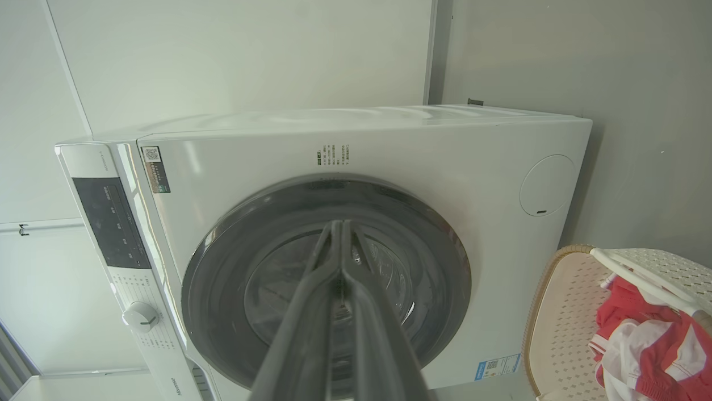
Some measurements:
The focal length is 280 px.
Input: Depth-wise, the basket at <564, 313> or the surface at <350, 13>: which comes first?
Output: basket at <564, 313>
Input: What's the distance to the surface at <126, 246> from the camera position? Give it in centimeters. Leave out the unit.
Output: 46
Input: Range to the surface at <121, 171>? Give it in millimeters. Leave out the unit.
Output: 409
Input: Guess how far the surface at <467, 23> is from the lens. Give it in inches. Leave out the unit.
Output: 34
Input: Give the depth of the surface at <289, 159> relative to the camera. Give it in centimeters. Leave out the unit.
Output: 40
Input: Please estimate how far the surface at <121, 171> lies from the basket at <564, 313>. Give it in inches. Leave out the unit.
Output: 28
